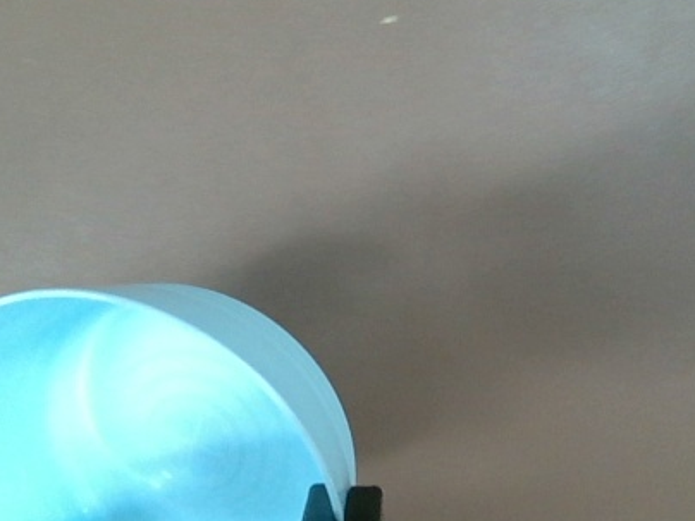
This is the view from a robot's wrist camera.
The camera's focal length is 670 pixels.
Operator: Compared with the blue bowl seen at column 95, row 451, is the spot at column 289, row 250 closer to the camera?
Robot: no
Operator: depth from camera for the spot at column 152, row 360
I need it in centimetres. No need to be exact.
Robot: That's 20 centimetres.
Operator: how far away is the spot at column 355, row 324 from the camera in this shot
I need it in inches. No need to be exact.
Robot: Approximately 14 inches.
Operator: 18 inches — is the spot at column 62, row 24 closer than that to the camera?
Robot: yes
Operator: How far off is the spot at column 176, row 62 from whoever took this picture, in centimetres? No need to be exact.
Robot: That's 35 centimetres.
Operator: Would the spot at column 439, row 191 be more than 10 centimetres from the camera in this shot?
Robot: yes
